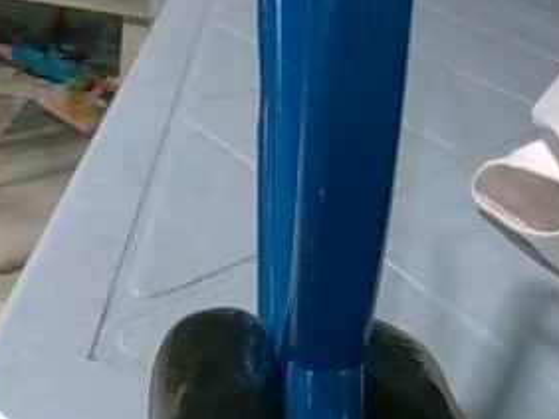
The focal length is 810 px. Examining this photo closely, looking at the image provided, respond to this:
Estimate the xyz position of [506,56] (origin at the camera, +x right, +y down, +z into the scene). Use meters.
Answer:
(0.153, -0.102, 0.573)

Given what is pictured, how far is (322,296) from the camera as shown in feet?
0.209

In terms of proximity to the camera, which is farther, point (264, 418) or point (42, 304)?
point (42, 304)

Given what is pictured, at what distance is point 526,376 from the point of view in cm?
24.7

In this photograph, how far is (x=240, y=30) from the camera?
514 millimetres

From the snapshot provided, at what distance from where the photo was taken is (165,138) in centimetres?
34.9

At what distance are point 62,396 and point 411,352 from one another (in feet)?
0.468

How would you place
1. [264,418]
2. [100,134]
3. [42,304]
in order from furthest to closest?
[100,134]
[42,304]
[264,418]

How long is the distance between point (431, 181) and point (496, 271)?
0.071 m

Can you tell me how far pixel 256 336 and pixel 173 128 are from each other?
0.285 metres

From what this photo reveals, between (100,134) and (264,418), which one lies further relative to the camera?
(100,134)

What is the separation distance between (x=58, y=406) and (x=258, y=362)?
0.447 feet

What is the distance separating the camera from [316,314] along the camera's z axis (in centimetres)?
6.4

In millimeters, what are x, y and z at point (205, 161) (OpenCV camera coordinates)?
(-31, -19, 337)

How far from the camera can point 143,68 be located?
16.55 inches

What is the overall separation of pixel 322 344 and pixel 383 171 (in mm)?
15

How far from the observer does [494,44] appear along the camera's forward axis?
593 mm

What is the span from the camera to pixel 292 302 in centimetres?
6.5

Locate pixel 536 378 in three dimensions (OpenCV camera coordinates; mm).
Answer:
(79, 52, 247)

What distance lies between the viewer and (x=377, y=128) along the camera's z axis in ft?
0.203

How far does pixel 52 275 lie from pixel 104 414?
62 millimetres

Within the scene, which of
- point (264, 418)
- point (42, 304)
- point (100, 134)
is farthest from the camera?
point (100, 134)
